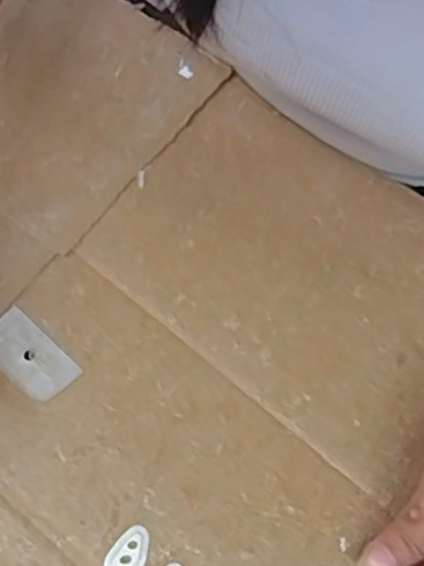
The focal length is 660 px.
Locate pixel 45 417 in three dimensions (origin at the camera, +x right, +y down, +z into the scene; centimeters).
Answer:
(-8.5, 6.9, 33.1)

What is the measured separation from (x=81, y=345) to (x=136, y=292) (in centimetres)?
4.2

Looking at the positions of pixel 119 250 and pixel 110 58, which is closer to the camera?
pixel 119 250

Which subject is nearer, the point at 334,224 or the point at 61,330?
the point at 61,330

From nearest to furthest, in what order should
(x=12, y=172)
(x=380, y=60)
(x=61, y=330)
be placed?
(x=380, y=60)
(x=61, y=330)
(x=12, y=172)

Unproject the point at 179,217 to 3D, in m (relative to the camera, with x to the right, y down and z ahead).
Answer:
(-0.019, -0.037, 0.379)

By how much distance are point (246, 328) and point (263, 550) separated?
4.47 inches

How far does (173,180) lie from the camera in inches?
15.25

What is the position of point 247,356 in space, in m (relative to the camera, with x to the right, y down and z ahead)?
(0.019, 0.040, 0.353)

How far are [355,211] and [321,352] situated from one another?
0.090m

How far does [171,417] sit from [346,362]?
9.9 centimetres

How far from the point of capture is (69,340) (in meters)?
0.347

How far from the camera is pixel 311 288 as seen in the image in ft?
1.215

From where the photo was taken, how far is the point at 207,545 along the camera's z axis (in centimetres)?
31.6

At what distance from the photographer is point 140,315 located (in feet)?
1.167

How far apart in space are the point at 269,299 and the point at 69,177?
0.136 meters

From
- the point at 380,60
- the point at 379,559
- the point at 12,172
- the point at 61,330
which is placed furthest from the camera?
the point at 12,172

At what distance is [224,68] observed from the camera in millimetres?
417

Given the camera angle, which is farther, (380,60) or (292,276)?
(292,276)

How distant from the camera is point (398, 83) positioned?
0.864 ft

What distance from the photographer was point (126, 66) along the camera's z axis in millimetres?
415

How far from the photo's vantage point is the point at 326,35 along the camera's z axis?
265 mm

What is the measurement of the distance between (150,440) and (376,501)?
11.8cm
